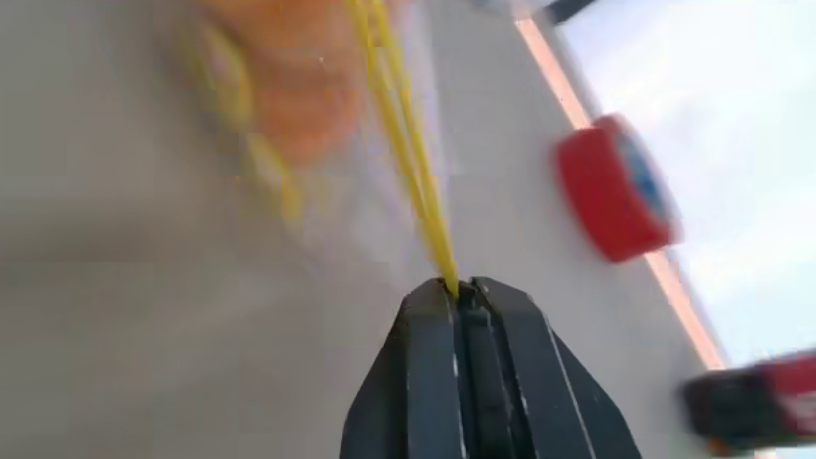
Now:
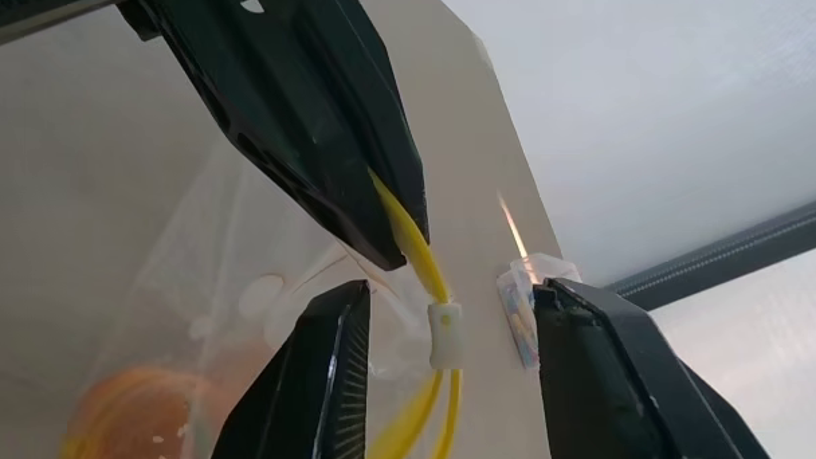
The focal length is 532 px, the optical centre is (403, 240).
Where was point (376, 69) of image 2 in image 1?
moved
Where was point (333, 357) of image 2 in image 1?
on the gripper
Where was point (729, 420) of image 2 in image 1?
on the gripper
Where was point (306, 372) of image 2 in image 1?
on the gripper
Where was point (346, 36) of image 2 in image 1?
moved
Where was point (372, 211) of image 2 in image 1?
moved
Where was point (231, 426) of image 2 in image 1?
on the gripper
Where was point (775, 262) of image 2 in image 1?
out of view
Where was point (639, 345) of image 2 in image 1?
on the gripper
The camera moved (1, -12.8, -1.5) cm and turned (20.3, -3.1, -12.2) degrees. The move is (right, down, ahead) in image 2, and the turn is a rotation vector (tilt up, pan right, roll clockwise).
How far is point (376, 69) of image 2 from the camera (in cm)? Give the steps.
In image 1: it moved, so can't triangulate
Depth ≈ 9.5 cm
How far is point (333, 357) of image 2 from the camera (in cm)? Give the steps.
In image 1: it moves with the camera, so can't triangulate
Depth ≈ 7.1 cm
